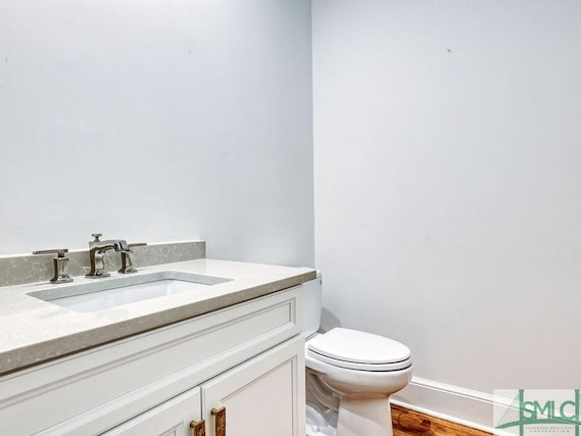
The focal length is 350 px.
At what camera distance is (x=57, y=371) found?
50 cm

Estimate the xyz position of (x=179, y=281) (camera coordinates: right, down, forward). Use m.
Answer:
(-0.35, 0.20, 1.09)

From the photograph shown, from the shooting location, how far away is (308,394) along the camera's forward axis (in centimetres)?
171

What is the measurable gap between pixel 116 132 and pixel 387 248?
1402 mm

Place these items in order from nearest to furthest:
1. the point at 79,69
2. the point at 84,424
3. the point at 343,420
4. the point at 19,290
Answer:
the point at 84,424, the point at 19,290, the point at 79,69, the point at 343,420

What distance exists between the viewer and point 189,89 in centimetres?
137

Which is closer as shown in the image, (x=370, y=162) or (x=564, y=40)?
(x=564, y=40)

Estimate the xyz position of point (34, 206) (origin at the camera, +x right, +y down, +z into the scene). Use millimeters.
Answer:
(-697, -31, 930)

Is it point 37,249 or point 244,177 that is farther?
point 244,177

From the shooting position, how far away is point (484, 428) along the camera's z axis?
1.66 metres

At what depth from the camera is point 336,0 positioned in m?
2.05

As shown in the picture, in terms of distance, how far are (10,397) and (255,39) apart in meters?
1.69

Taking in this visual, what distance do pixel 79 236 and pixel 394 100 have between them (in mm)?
1594

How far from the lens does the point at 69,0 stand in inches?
39.8

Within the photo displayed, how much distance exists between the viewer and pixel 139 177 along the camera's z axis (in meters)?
1.18

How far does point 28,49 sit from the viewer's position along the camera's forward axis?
0.92 m

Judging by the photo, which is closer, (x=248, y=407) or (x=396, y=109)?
(x=248, y=407)

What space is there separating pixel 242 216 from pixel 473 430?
4.77 ft

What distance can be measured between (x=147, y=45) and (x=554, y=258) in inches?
71.8

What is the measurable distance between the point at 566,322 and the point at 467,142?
0.87 meters

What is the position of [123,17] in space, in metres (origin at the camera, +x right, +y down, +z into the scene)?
(-0.56, -0.66, 1.15)

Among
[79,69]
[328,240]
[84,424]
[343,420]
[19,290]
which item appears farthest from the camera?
[328,240]

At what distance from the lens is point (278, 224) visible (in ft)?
6.01
